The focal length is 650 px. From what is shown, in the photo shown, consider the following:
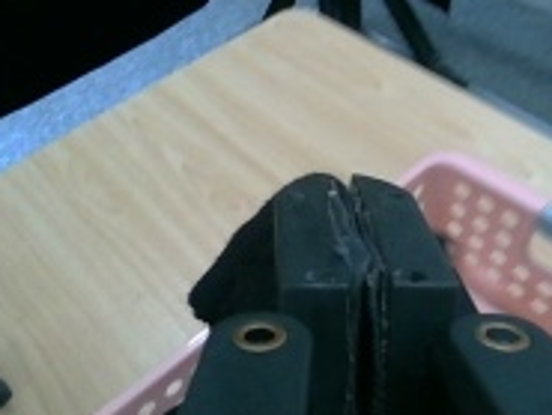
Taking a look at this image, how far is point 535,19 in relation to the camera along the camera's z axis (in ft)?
5.15

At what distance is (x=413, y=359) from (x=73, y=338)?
355mm

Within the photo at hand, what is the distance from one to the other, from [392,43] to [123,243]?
1275 mm

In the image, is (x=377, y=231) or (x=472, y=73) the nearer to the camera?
(x=377, y=231)

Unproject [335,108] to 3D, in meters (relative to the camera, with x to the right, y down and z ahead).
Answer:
(0.047, -0.078, 0.512)

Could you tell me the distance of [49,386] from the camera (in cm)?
38.0

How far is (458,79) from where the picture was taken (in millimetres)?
1459

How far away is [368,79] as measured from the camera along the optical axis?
0.53 m

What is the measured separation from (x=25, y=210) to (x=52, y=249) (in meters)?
0.05

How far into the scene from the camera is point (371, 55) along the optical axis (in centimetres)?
55.1

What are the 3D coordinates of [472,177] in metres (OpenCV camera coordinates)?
(0.104, -0.016, 0.342)

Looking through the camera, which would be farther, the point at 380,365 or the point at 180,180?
the point at 180,180

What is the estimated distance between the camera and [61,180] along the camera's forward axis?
1.619ft

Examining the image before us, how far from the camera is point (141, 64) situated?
5.337 feet

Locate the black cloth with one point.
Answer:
[240,270]

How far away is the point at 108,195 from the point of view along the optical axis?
0.48 meters

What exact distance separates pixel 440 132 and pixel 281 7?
3.644 ft
